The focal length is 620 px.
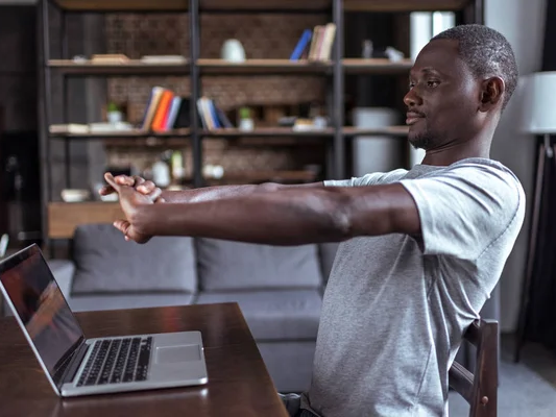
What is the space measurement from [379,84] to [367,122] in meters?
2.47

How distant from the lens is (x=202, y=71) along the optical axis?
394cm

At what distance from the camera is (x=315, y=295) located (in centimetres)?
301

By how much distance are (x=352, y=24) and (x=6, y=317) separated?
7.49 metres

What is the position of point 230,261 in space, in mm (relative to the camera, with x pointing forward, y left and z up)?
(3220, 248, -272)

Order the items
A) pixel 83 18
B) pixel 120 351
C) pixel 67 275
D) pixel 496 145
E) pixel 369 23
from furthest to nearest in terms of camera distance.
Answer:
pixel 369 23
pixel 83 18
pixel 496 145
pixel 67 275
pixel 120 351

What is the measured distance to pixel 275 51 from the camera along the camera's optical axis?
8.42 m

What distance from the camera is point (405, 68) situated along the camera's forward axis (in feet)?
12.8

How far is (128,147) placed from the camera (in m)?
8.15

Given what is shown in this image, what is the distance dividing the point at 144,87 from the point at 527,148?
584cm

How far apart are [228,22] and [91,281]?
5993 millimetres

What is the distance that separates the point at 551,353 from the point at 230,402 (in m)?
3.11

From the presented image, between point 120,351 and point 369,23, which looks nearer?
point 120,351

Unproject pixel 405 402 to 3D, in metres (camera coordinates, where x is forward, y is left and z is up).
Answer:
(0.92, -0.19, -0.29)

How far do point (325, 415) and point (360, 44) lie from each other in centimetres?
769

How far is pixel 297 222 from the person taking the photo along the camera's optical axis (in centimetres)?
65

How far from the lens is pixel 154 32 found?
329 inches

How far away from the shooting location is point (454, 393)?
110 inches

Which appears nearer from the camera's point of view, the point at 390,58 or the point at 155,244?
the point at 155,244

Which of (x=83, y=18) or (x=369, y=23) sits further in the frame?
(x=369, y=23)

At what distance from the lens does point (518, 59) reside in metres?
3.80

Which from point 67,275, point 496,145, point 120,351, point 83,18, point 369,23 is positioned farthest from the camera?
point 369,23

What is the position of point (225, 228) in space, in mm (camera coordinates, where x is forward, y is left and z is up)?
(660, 55, -22)
